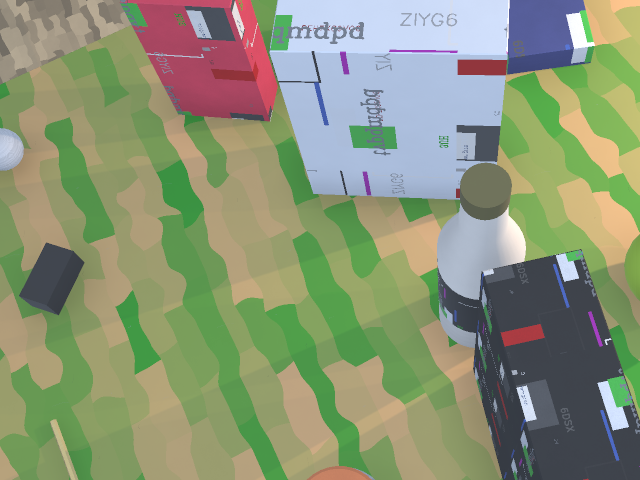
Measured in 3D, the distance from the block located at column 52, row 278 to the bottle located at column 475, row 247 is 38.7cm.
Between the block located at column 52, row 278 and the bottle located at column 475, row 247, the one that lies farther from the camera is the block.
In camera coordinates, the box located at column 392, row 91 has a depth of 63.1cm.
